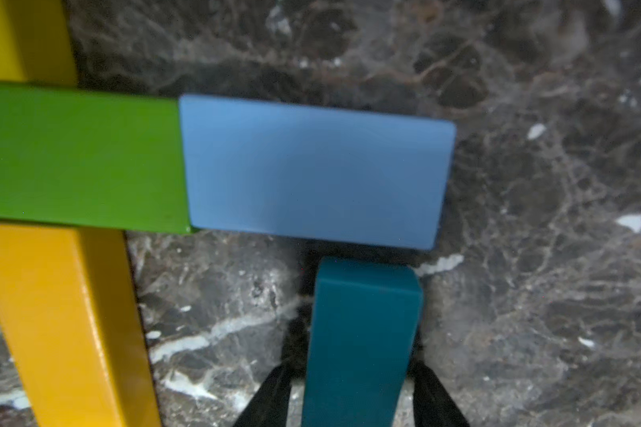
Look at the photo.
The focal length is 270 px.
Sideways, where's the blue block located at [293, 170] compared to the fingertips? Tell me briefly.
Should be 0.5 inches left.
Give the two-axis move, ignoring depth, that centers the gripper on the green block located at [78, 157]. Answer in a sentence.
You'd go 2.5 inches left and 2.9 inches up.
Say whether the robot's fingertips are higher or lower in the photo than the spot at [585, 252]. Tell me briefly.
The robot's fingertips are lower in the photo.
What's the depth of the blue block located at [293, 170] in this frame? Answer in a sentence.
It's roughly 2.4 inches from the lens.
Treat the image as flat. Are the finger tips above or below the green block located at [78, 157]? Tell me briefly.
In the image, the finger tips are below the green block located at [78, 157].
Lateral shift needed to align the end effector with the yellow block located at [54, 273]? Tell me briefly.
Something like 3.1 inches left.
